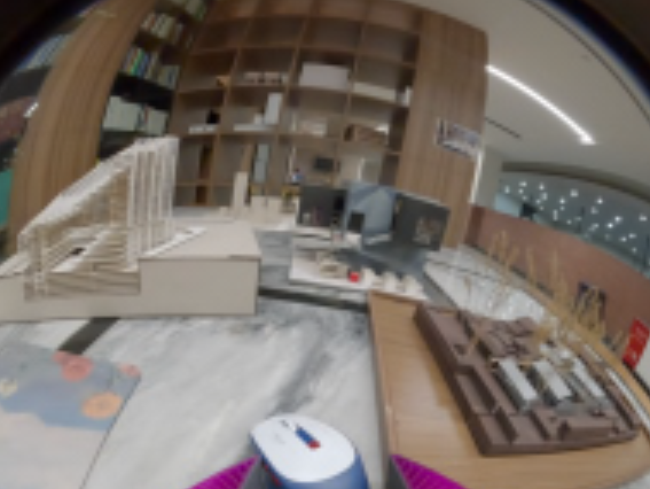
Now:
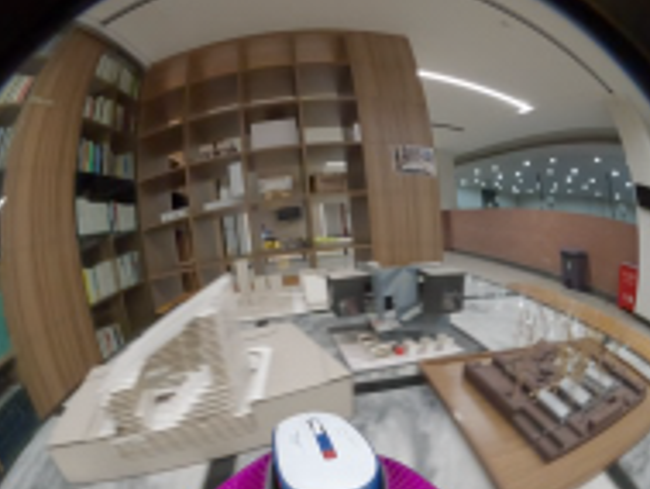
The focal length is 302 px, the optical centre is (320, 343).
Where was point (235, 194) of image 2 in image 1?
[268, 122]
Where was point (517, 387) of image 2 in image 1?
[473, 342]
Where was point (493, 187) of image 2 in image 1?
[534, 204]
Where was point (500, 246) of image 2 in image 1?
[522, 257]
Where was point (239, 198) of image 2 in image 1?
[270, 126]
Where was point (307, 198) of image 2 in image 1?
[338, 142]
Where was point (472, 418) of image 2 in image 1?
[400, 361]
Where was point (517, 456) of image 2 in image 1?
[441, 427]
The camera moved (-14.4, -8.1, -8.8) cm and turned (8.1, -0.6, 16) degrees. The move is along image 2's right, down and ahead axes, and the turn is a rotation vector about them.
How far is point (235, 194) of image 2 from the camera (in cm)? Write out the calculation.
In image 1: (268, 122)
Lens distortion: too large to triangulate
Depth ≈ 238.2 cm
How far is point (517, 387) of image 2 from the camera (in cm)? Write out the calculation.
In image 1: (473, 342)
Lens distortion: too large to triangulate
Depth ≈ 45.2 cm
